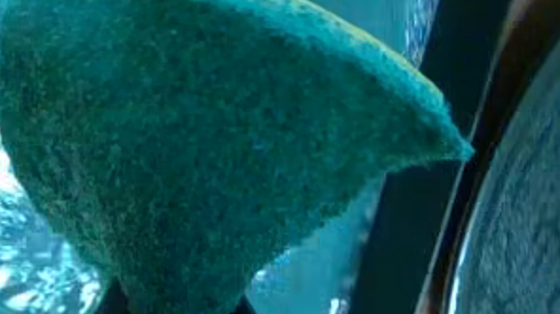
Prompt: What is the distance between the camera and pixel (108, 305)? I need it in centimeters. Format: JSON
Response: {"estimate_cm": 8.0}

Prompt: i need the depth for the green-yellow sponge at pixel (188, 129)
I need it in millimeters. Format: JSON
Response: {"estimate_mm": 85}

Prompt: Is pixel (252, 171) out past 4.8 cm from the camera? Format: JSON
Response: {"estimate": true}

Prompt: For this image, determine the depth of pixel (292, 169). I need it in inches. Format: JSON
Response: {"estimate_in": 3.5}

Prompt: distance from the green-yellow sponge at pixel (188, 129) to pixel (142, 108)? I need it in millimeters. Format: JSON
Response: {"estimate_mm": 7}

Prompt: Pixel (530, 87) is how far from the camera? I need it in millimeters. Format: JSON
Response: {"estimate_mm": 204}

